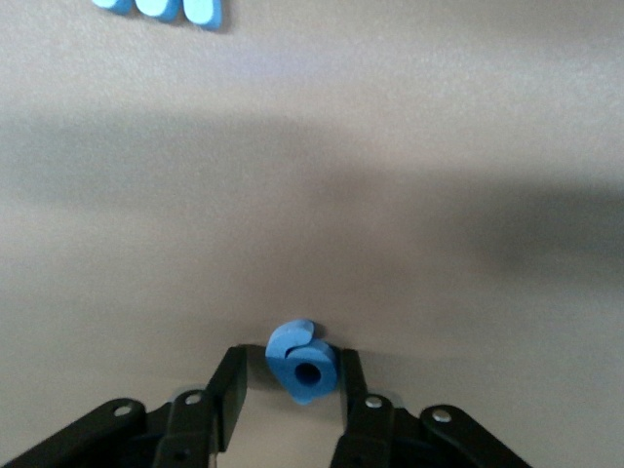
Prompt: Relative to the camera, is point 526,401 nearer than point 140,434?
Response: nope

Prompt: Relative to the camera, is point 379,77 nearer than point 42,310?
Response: yep

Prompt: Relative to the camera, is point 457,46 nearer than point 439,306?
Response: yep

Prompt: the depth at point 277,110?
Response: 127 mm

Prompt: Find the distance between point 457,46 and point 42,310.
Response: 188 mm

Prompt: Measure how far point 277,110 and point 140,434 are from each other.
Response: 107 mm

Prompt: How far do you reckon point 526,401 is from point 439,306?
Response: 59 mm

